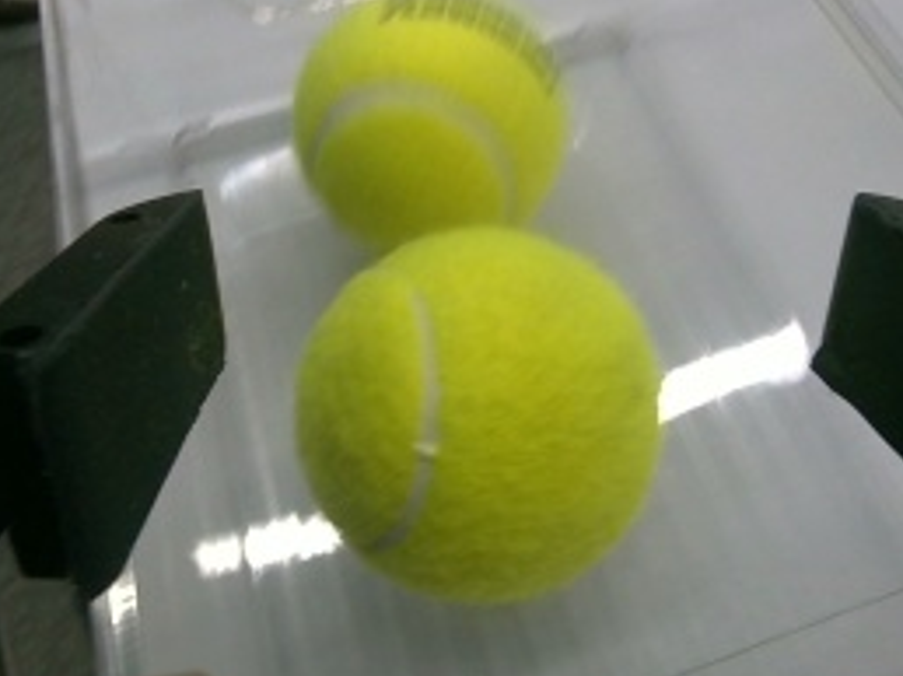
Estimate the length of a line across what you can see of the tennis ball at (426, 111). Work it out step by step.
Actual span ≈ 6.5 cm
Opposite edges: (294, 137), (559, 87)
Span in pixels = √((559 - 294)² + (137 - 87)²) = 270 px
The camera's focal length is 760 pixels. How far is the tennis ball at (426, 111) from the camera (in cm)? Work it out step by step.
Depth = focal length × actual span / span in pixels = 760 × 6.5 / 270 = 18.3 cm
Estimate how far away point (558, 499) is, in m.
0.129
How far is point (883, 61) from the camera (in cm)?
24.2
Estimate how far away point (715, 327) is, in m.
0.199
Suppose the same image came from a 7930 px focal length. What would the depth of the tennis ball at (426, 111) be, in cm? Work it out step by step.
Depth = focal length × actual span / span in pixels = 7930 × 6.5 / 270 = 190.9 cm
